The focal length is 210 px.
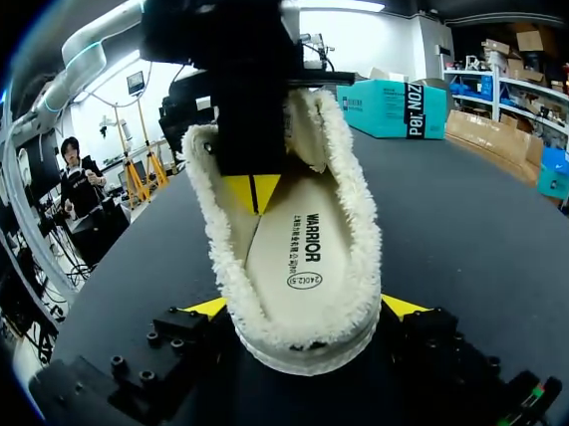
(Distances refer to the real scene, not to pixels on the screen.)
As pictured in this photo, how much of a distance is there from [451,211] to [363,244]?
0.544ft

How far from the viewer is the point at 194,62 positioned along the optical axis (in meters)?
0.094

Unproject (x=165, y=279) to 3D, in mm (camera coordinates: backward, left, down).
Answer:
(-146, 98, 53)

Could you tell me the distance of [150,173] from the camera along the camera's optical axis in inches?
114.09

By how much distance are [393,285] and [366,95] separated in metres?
0.483

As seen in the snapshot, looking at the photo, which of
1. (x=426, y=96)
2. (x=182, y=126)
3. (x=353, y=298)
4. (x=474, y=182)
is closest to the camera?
(x=353, y=298)

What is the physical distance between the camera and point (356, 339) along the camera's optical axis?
0.210 ft

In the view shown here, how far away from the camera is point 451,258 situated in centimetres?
11.6

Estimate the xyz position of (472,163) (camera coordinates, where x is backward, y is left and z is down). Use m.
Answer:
(-0.275, -0.361, -0.101)

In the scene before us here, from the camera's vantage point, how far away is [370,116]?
1.457 feet

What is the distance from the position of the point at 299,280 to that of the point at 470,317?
10.7cm

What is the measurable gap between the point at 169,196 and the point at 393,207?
31.5 cm

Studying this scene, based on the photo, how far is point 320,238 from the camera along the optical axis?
0.112 meters

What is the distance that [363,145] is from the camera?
393 millimetres

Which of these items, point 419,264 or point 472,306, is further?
point 419,264

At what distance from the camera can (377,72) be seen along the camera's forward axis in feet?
8.882

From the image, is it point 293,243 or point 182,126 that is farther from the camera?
point 182,126

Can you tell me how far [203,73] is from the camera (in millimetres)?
100

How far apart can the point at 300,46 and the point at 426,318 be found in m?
0.156

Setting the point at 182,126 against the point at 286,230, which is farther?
the point at 182,126

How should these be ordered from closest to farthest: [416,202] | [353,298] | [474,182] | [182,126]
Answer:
[353,298], [416,202], [474,182], [182,126]

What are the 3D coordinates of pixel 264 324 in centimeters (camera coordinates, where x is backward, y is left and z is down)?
(-6.8, 0.8, 4.0)

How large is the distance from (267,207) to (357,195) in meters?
0.076
